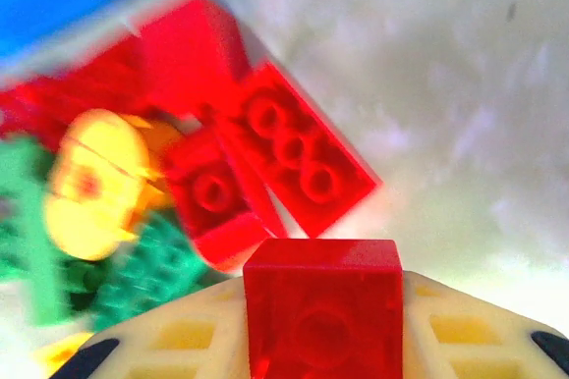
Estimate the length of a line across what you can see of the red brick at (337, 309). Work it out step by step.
Physical span ≈ 2.9 cm
Edge pixels: (247, 309), (402, 309)
Span in the image = 402 − 247 = 155 px
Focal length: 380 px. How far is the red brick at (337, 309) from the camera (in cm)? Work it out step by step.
Depth = focal length × physical span ÷ span in the image = 380 × 2.9 ÷ 155 = 7.1 cm
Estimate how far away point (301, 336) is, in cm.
6.9
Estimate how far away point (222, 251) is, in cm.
15.2
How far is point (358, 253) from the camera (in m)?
0.075
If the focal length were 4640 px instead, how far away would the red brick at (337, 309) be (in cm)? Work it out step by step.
Depth = focal length × physical span ÷ span in the image = 4640 × 2.9 ÷ 155 = 86.8 cm
